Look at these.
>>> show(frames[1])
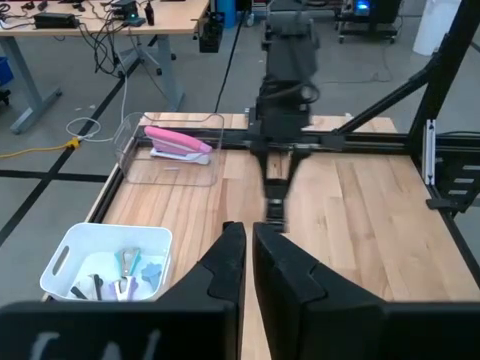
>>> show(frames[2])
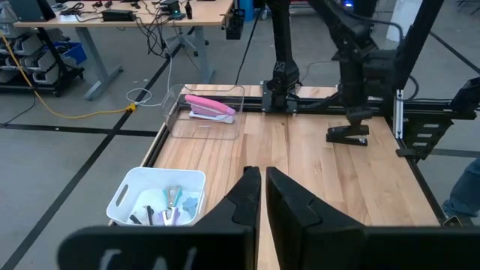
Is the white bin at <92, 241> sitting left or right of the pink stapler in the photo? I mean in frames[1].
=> Left
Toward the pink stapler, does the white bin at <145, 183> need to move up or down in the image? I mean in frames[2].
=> Up
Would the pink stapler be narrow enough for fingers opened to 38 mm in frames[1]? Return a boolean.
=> False
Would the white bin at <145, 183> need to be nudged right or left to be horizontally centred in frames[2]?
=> Right
